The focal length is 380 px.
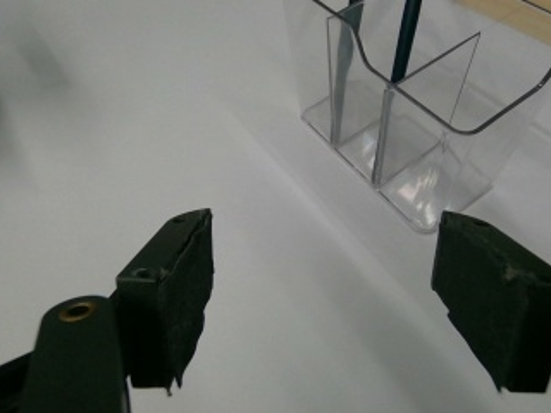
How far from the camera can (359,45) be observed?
0.523 feet

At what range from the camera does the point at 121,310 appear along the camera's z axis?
0.068m

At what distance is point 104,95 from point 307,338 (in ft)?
0.878

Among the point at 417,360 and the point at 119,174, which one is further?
the point at 119,174

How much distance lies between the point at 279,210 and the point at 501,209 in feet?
0.429

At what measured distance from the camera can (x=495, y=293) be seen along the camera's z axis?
0.073 m

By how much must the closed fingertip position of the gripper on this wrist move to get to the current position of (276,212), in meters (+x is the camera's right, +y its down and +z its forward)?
(-0.012, -0.003, 0.124)

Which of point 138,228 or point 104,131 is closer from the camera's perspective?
point 138,228

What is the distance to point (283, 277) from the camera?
8.39 inches

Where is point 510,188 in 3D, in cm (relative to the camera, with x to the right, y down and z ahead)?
(14.1, -1.1, 21.8)

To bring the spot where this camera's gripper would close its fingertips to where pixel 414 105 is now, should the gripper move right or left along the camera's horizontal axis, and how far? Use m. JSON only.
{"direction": "right", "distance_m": 0.044}

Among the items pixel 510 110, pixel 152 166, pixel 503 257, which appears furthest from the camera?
pixel 152 166

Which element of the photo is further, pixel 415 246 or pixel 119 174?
pixel 119 174

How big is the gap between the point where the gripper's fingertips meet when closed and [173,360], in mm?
56

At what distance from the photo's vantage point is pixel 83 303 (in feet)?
0.225

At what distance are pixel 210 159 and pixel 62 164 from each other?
0.394 feet

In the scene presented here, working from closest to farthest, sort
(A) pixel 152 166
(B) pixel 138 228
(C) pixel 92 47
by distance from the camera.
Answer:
1. (B) pixel 138 228
2. (A) pixel 152 166
3. (C) pixel 92 47

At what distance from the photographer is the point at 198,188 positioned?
256 mm

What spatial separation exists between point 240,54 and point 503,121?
0.772ft

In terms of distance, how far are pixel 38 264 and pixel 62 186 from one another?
0.061 m

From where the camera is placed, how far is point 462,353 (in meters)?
0.177

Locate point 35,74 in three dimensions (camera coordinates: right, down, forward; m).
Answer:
(-0.227, -0.125, 0.359)

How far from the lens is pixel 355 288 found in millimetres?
203

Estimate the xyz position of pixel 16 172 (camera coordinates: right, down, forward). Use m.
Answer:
(-0.201, -0.026, 0.296)

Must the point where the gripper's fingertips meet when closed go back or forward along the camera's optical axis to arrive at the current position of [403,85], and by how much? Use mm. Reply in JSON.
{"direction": "forward", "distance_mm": 57}

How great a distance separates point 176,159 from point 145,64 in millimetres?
122

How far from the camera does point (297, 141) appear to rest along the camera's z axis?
263 millimetres
